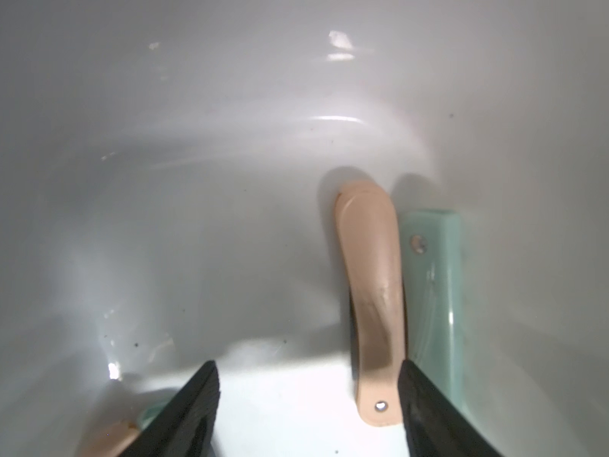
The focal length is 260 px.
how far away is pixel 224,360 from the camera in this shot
~10.7 centimetres
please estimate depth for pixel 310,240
~9.8 centimetres
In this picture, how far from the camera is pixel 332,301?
~10.4 centimetres
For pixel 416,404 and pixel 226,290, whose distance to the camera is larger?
pixel 226,290
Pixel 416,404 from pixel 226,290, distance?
~7.4 centimetres
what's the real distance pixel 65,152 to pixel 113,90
~2.6 centimetres
